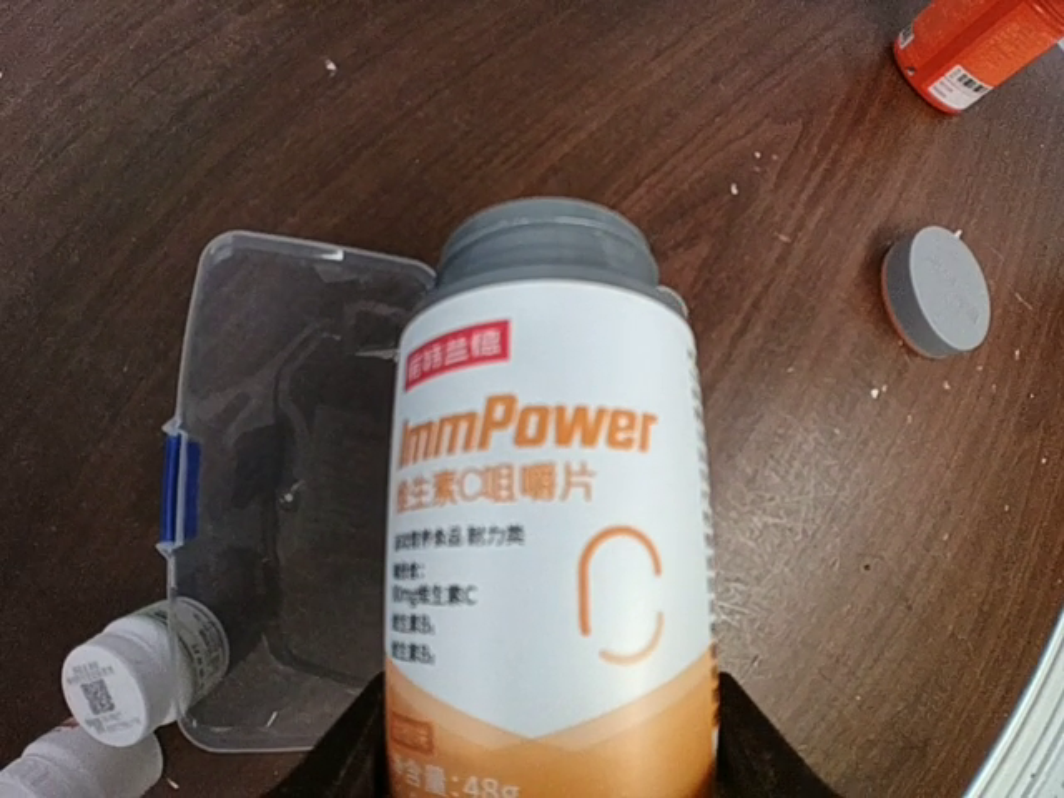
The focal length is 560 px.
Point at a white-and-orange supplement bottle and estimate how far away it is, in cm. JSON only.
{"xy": [552, 665], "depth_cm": 6.0}
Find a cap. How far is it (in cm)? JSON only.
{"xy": [936, 295], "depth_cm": 17.4}
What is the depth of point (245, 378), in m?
0.15
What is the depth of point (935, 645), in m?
0.18
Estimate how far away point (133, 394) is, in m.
0.14
